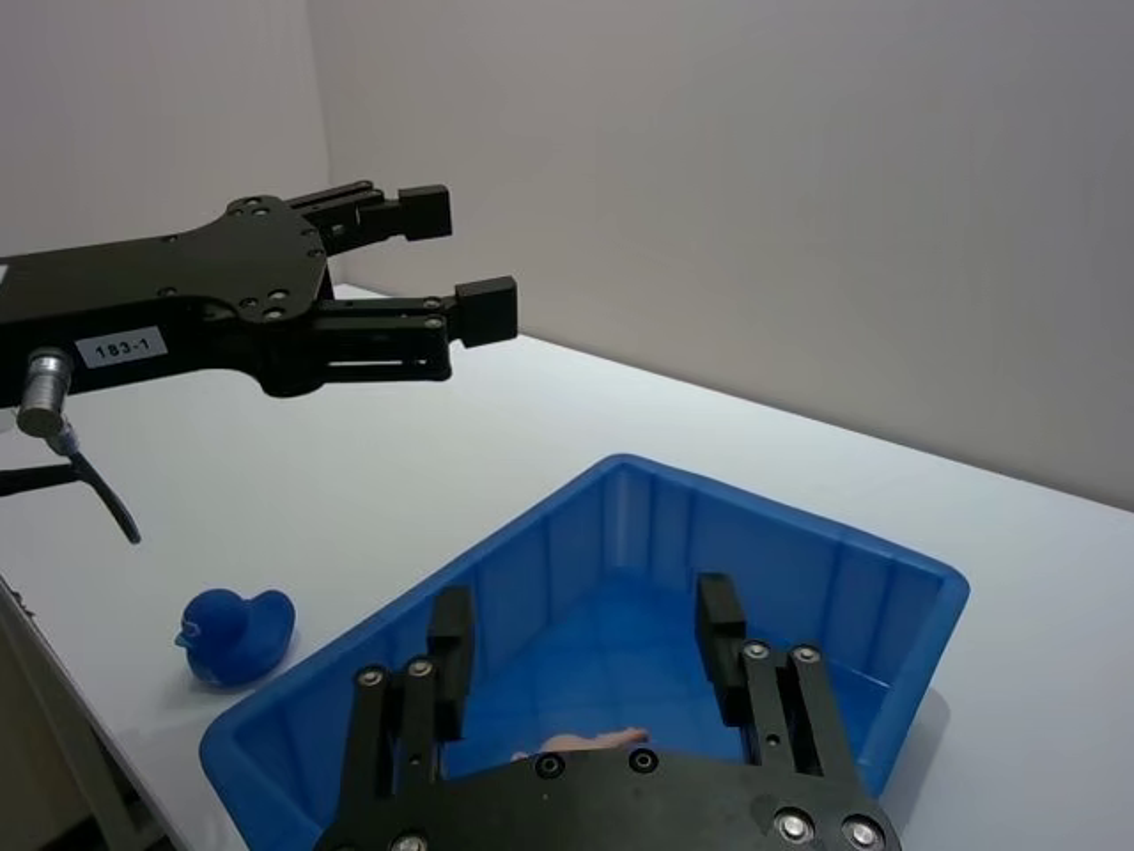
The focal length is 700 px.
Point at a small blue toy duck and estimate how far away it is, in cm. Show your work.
Pixel: (236, 630)
Edges: (233, 689), (236, 593)
Apparent span = √((236 − 233)² + (689 − 593)²) = 96 px
True span ≈ 4.7 cm
Distance = focal length × true span ÷ apparent span = 700 × 4.7 ÷ 96 = 34.3 cm
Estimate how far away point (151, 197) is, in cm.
72.6
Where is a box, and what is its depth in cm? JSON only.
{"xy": [621, 481], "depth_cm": 38.0}
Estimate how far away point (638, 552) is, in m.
0.395
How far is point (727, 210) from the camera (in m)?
0.573
